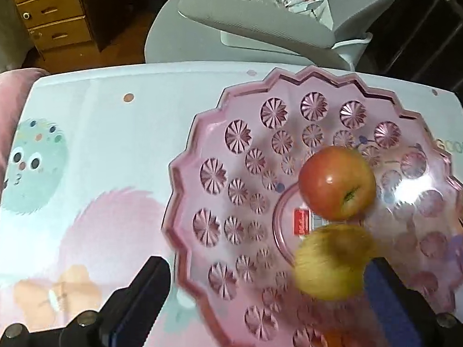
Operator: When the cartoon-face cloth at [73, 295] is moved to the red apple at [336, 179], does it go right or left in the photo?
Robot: right
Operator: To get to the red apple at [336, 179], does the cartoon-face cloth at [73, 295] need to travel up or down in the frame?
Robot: up
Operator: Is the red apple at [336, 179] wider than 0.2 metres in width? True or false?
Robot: false
